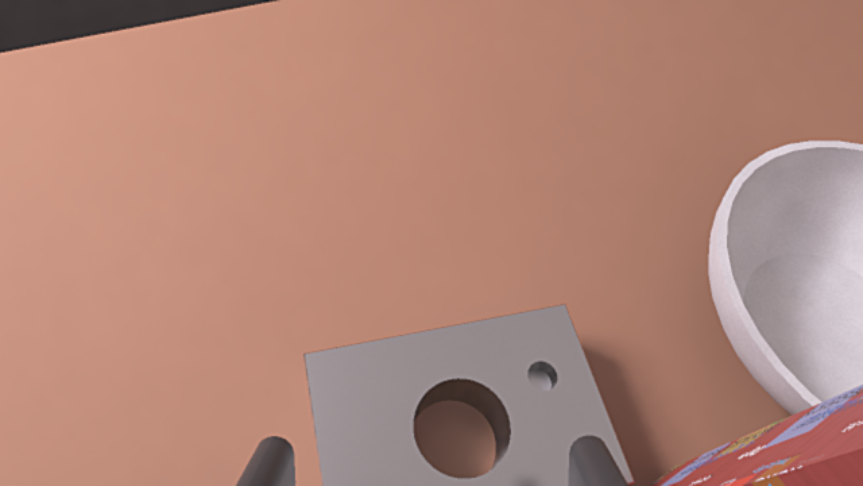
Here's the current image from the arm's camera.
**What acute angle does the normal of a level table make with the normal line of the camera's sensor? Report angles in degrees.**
32°

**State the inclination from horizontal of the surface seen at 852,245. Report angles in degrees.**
37°

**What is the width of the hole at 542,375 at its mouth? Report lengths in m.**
0.009 m

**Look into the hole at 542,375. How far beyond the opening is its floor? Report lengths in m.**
0.007 m

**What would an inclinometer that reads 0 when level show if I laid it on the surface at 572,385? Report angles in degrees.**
0°

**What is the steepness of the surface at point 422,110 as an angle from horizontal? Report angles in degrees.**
0°

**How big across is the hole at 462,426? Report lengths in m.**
0.027 m

